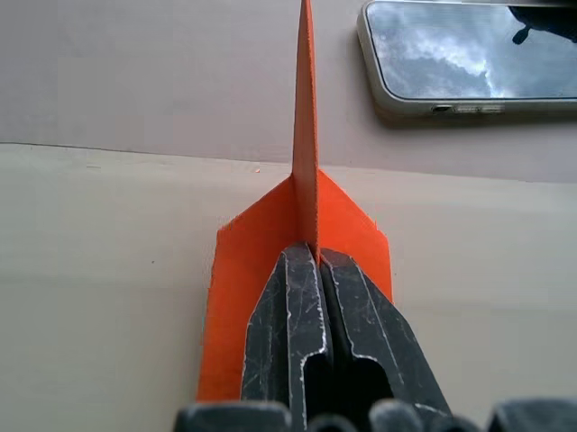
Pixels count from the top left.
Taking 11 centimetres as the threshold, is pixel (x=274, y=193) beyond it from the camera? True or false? True.
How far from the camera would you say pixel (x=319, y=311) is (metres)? 0.064 metres.
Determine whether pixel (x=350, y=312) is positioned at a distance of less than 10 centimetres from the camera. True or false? True.
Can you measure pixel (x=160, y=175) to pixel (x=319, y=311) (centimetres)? 10.6 centimetres.
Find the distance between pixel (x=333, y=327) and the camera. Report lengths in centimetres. 6.3 centimetres.
